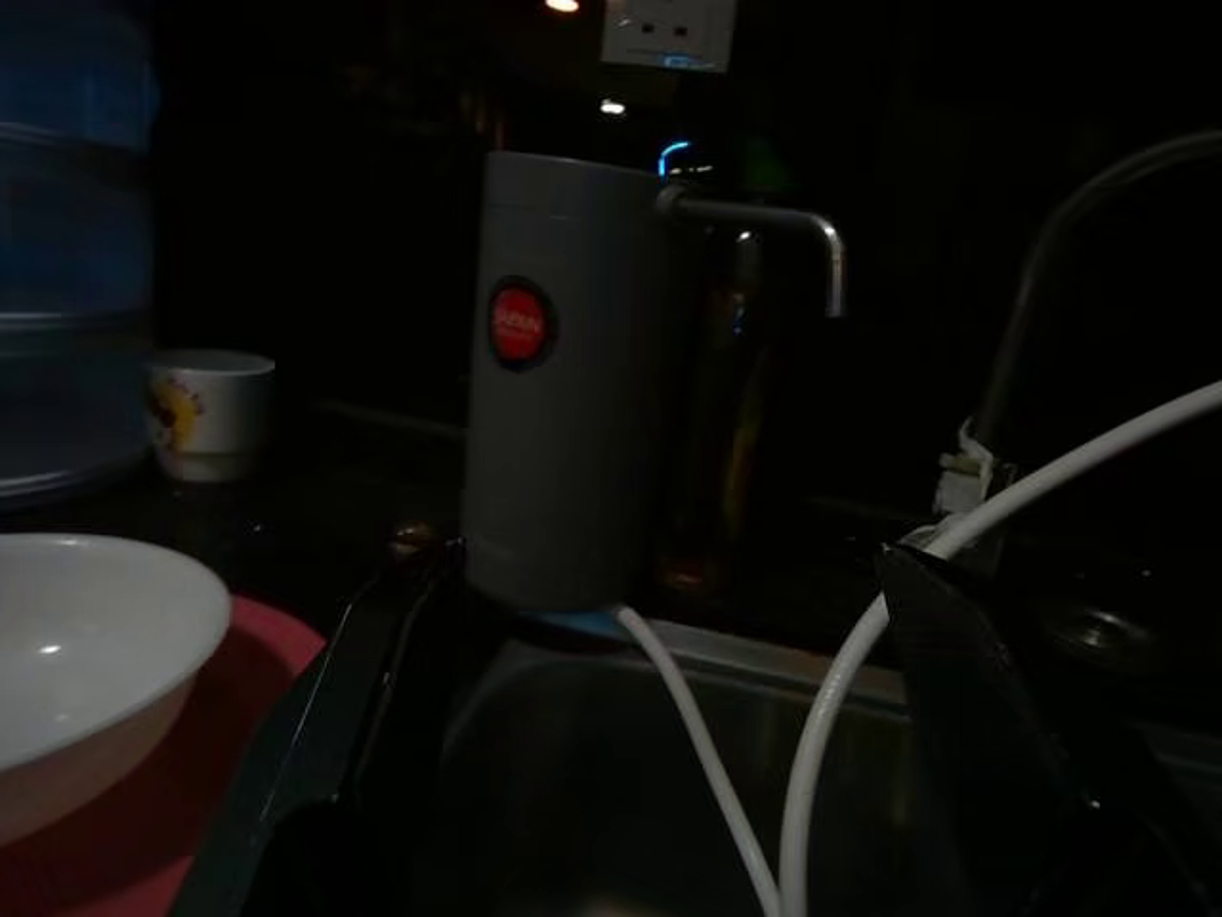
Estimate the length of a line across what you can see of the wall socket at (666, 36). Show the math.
Physical size ≈ 8.0 cm
Endpoints: (604, 36), (732, 36)
Size in the image = 732 - 604 = 128 px
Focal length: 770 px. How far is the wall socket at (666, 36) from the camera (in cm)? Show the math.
Distance = focal length · physical size / size in the image = 770 · 8.0 / 128 = 48.1 cm
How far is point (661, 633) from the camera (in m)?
0.467
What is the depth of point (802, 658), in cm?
45.8
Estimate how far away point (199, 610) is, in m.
0.292
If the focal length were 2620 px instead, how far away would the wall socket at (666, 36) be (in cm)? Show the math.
Distance = focal length · physical size / size in the image = 2620 · 8.0 / 128 = 163.8 cm
